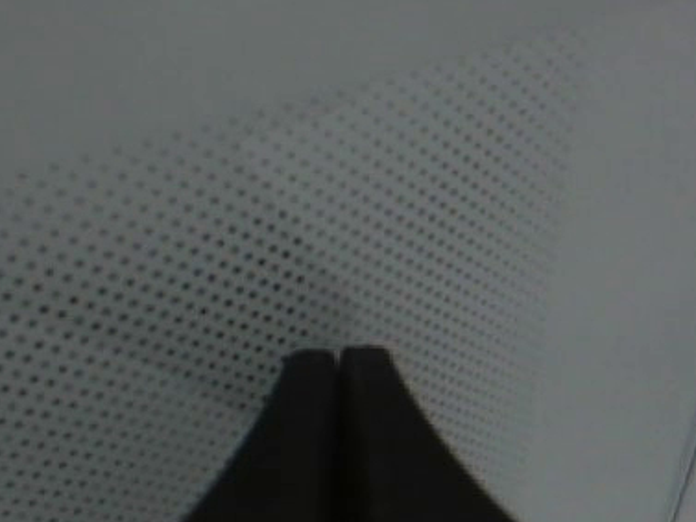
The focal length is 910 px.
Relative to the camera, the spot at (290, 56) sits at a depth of 10.4cm.
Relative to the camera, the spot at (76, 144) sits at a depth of 9.7cm.
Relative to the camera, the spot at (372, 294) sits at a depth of 13.0cm.
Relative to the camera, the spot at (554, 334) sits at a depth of 15.7cm.
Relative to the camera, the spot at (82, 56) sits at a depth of 9.3cm.
